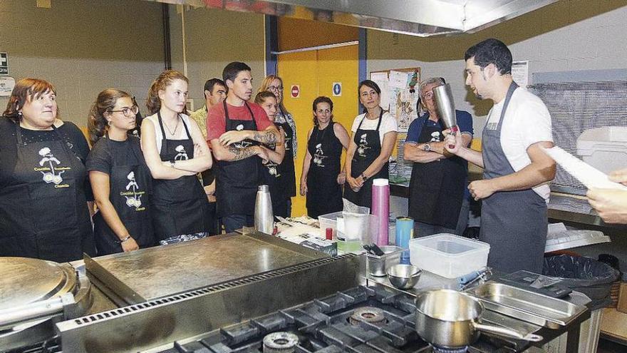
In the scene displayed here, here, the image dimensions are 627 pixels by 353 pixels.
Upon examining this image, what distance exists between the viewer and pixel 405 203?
4.41m

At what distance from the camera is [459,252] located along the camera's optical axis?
172 centimetres

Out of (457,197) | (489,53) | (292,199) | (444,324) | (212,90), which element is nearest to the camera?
(444,324)

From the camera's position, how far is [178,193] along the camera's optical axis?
108 inches

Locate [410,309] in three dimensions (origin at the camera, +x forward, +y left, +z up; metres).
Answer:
(1.33, -0.26, -0.36)

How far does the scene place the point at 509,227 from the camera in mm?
2230

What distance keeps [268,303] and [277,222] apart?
1.08 metres

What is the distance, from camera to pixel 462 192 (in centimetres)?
349

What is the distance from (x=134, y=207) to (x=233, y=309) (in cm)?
157

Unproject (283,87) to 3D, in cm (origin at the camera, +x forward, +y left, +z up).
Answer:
(571, 35, 104)

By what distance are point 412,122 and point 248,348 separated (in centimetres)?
283

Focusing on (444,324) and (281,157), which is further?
(281,157)

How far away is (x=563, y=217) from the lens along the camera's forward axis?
2.86 metres

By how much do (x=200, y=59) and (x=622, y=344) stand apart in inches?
215

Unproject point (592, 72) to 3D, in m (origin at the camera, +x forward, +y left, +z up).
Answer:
(3.09, -1.77, 0.66)

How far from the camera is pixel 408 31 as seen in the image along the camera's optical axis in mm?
1806

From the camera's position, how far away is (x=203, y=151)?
2.84 metres

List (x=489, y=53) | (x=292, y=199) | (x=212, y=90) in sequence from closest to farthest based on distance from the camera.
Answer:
1. (x=489, y=53)
2. (x=212, y=90)
3. (x=292, y=199)

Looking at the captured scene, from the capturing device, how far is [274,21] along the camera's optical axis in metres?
5.57

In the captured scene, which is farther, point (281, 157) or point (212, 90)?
point (212, 90)

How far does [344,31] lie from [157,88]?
252 cm

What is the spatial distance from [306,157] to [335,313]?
3166mm
